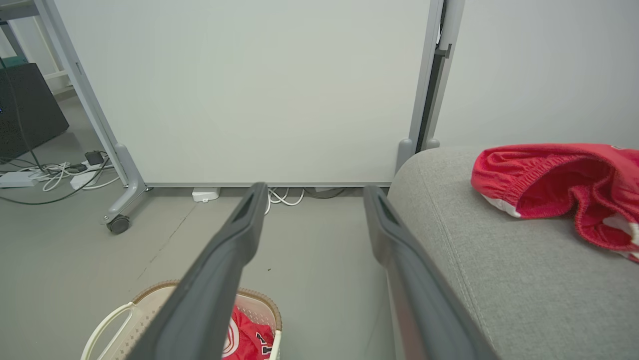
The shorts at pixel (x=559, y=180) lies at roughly 26.0 centimetres from the camera.
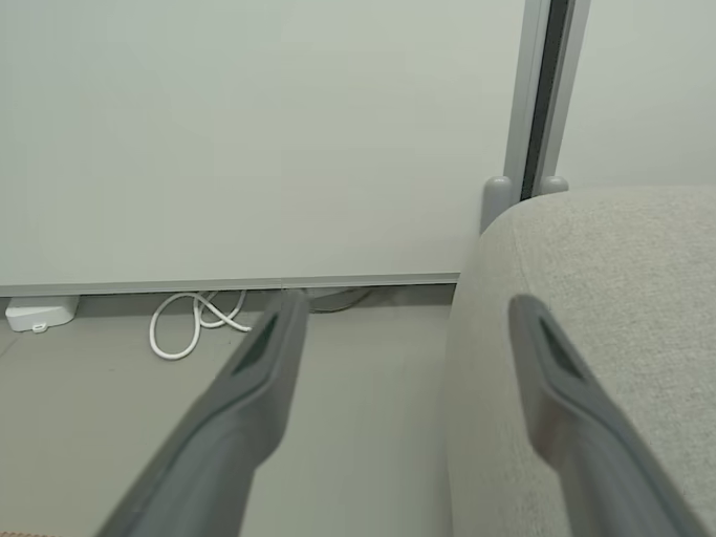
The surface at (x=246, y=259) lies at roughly 78.4 centimetres from the camera.
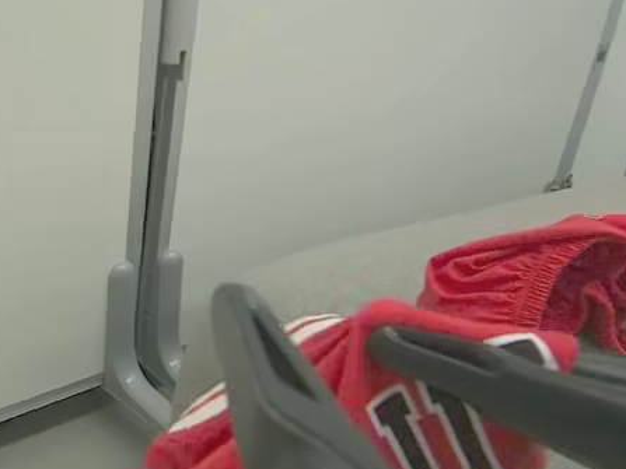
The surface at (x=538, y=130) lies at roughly 151.9 centimetres from the camera.
